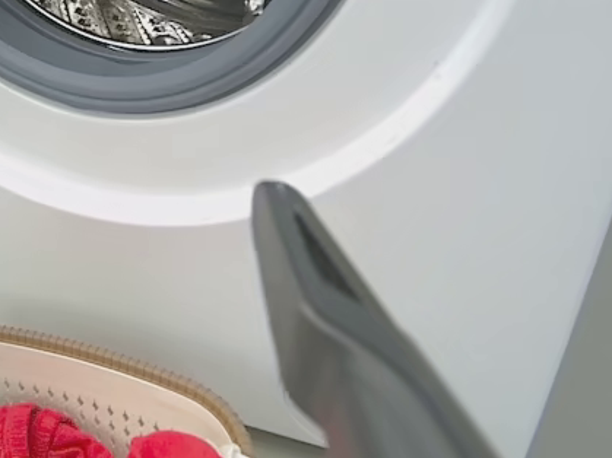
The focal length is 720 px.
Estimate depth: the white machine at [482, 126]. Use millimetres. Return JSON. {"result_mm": 416}
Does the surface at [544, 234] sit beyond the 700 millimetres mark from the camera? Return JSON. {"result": false}
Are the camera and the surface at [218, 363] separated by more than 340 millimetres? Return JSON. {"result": true}
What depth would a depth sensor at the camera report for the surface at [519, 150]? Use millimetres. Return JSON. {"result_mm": 422}
